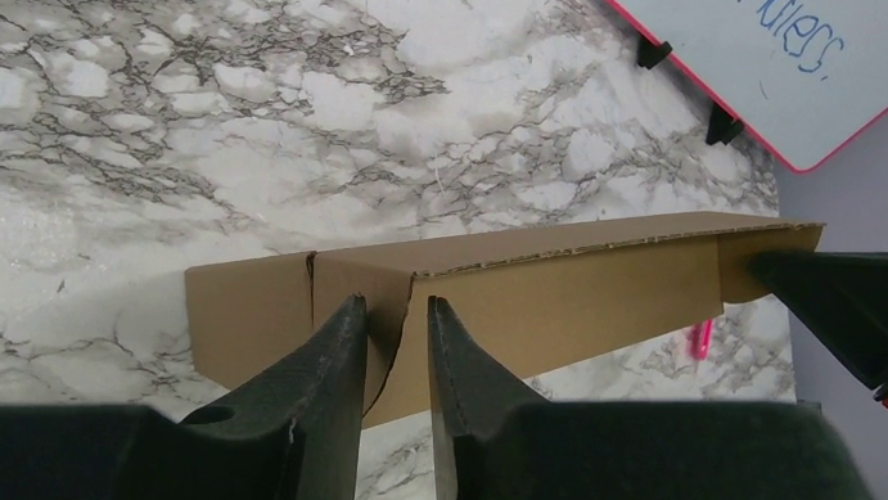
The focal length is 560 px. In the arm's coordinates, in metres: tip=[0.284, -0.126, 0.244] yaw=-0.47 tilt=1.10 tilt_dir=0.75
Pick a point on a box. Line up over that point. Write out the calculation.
Box: at (542, 289)
Where the gripper would land: (397, 307)
Error right in the picture: about 0.097 m
Error up in the picture: about 0.006 m
Picture right, in the arm's axes = (cos(yaw), sin(yaw)) = (cos(-0.47), sin(-0.47)) = (0.892, -0.453)
Picture up, in the arm's axes = (-sin(yaw), cos(yaw)) = (0.453, 0.892)
Move = error right * picture right + error up * picture up = 0.097 * (0.892, -0.453) + 0.006 * (0.453, 0.892) = (0.089, -0.039) m
New position = tip + move = (0.284, -0.126) + (0.089, -0.039) = (0.373, -0.165) m
Length of the move = sqrt(0.089^2 + (-0.039)^2) = 0.097 m
Lined up before the move (within 0.02 m)? 0.097 >= 0.02, so no
